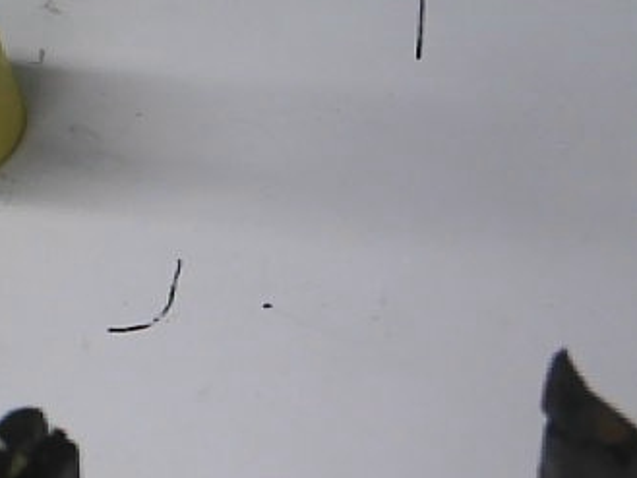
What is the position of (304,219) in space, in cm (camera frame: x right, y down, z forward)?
(-0.5, -0.7, 35.8)

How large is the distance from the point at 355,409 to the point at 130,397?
0.251 ft

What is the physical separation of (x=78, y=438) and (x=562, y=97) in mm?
229

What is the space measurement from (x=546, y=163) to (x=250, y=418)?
153mm

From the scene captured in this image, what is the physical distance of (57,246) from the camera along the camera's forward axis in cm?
34.7

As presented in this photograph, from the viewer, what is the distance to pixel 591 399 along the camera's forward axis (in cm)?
11.3

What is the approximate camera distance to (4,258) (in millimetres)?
344

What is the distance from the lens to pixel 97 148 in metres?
0.366

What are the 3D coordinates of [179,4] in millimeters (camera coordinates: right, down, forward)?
(-59, -99, 400)

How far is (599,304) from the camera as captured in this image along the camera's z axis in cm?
34.9

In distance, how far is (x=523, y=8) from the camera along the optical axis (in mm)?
409

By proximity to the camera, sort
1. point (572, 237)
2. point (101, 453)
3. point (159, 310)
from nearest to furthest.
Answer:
1. point (101, 453)
2. point (159, 310)
3. point (572, 237)

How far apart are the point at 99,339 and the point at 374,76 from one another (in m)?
0.153

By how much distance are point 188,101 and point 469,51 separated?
11.9cm

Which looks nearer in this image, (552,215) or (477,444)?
(477,444)

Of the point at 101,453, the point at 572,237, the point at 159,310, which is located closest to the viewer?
the point at 101,453

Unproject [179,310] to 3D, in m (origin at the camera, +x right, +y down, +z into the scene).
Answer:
(-0.050, 0.026, 0.339)

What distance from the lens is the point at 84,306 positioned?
1.107 ft

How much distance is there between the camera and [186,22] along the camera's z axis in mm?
396

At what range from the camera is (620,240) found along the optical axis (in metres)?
0.361

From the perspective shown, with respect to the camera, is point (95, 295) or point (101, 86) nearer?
point (95, 295)

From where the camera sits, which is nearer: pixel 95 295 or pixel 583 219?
pixel 95 295

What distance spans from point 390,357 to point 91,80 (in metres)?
0.163
